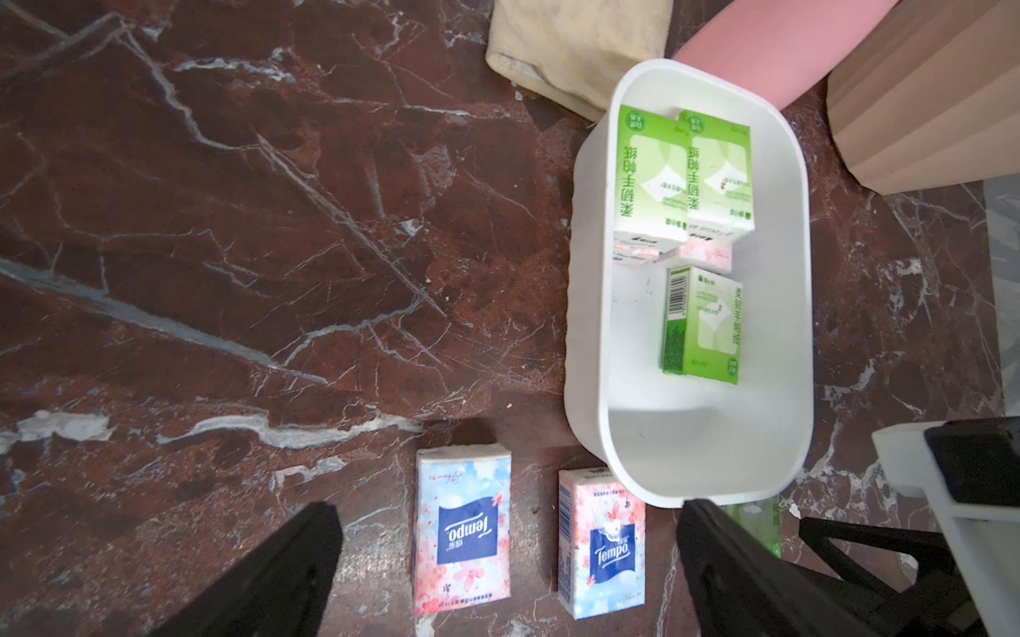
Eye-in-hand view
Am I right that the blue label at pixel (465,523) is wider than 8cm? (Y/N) N
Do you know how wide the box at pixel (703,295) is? 5.6cm
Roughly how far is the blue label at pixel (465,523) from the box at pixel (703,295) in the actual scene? 20.9cm
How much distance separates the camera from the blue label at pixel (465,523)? 19.0cm
